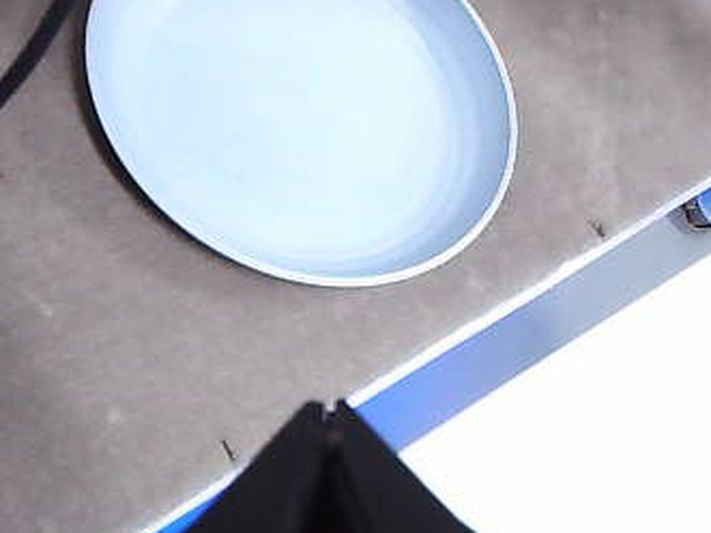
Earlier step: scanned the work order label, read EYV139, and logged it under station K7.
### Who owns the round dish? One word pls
Unknown

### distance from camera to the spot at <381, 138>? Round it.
44 centimeters

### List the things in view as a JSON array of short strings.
["round pale blue dish", "grey-brown work surface", "black cable", "blue and grey edge strip", "black gripper", "small blue and black part at right edge"]

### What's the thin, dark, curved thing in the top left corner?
looks like a black cable

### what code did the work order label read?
EYV139

